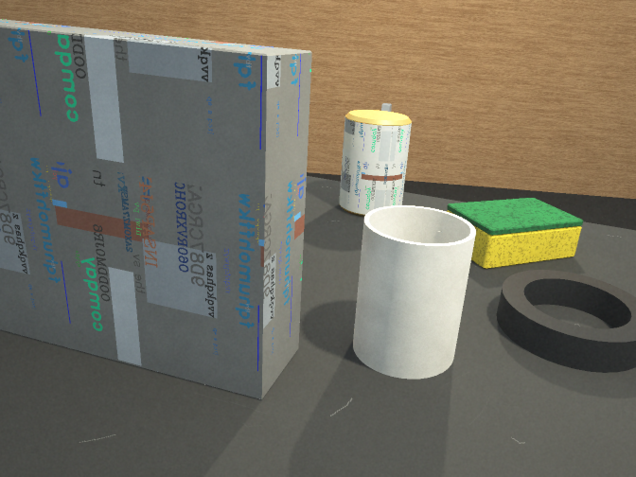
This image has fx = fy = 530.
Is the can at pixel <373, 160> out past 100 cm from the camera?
No
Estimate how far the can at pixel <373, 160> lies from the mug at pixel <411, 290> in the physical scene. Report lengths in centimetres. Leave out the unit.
28.7
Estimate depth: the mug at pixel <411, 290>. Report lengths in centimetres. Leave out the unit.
30.7
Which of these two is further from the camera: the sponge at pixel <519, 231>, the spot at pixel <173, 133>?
sponge at pixel <519, 231>
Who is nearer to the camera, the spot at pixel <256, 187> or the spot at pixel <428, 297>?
spot at pixel <256, 187>
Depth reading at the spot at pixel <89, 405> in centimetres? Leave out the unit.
29.9
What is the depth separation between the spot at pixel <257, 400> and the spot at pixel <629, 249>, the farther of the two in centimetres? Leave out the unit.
24.6
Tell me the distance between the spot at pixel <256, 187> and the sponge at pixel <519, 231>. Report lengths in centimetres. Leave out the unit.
30.9
